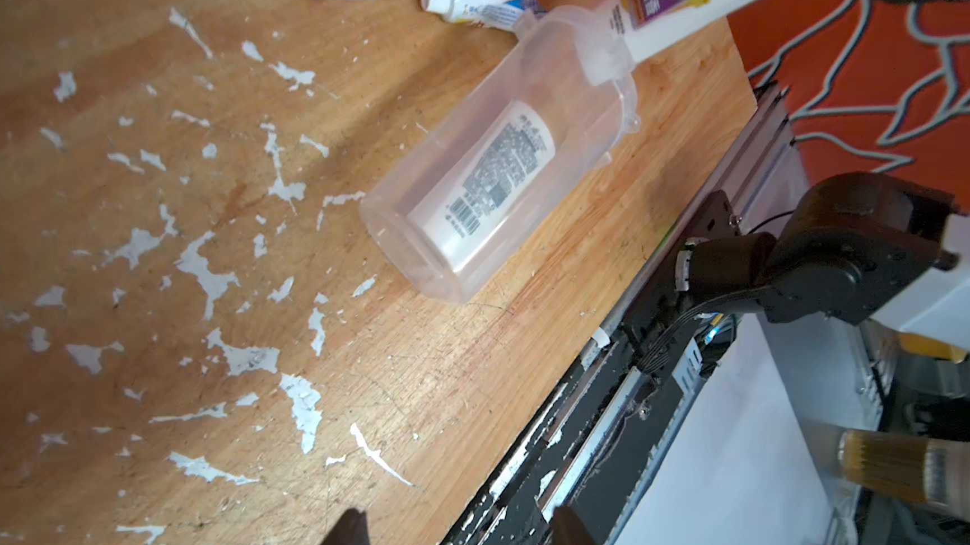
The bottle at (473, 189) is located 139 millimetres from the end effector's fingertips.
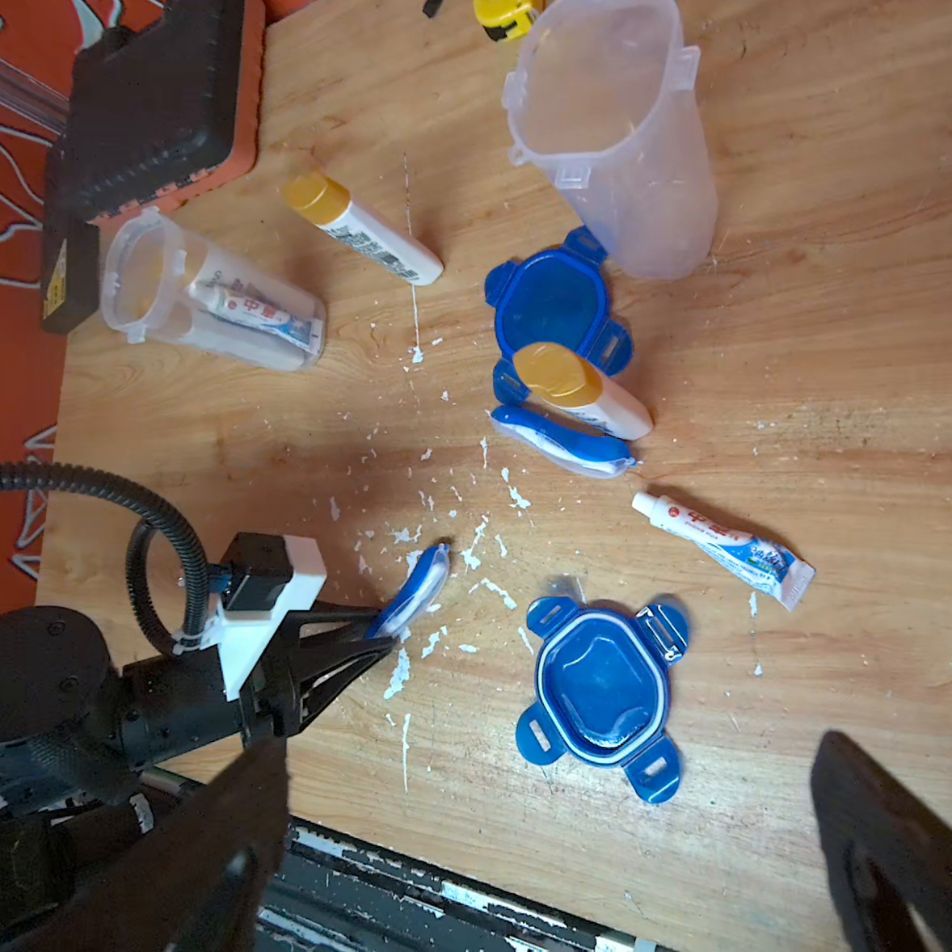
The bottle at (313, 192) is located 345 millimetres from the end effector's fingertips.
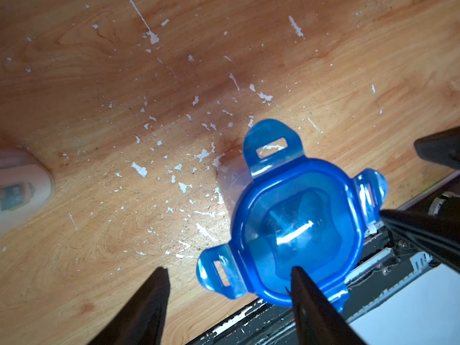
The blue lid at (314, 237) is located 54 millimetres from the end effector's fingertips.
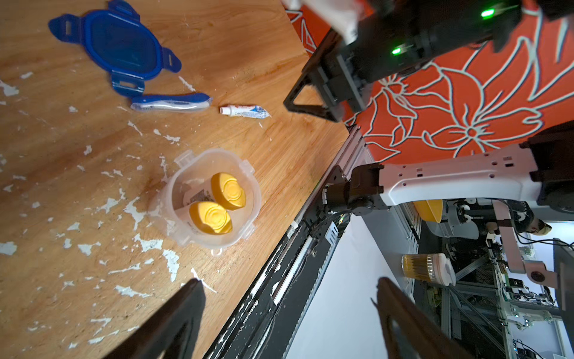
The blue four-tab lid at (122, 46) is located 344 millimetres from the end effector's fingertips.
